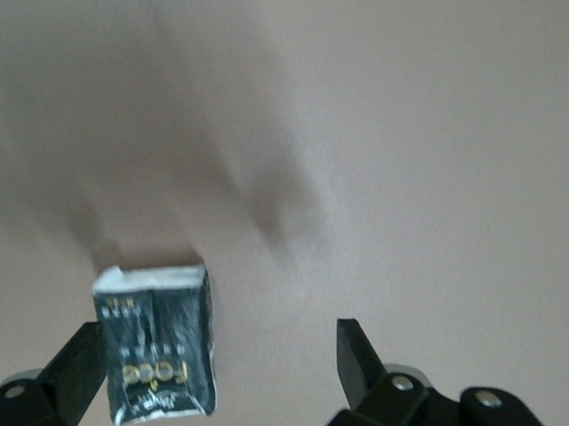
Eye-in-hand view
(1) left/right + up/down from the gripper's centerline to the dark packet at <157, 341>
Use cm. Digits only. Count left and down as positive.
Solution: (3.0, 1.4)
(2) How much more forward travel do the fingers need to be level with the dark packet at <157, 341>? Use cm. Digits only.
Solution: 1.4
